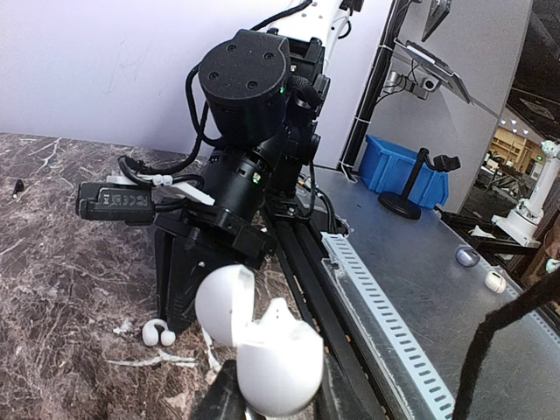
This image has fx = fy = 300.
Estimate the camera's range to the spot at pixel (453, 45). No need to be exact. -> 89 cm
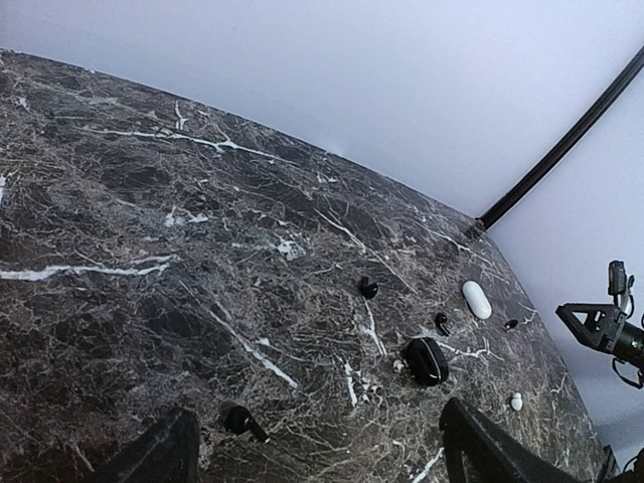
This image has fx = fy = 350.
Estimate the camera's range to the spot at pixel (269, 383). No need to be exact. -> 23 cm
